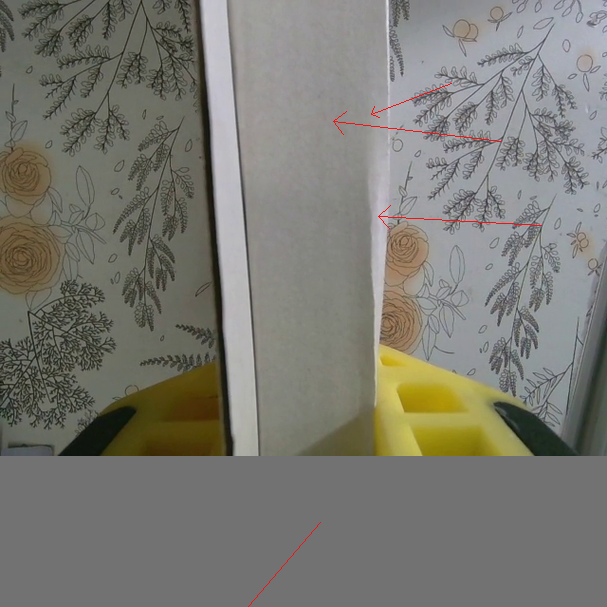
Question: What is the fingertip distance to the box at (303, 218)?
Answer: 5.2 cm.

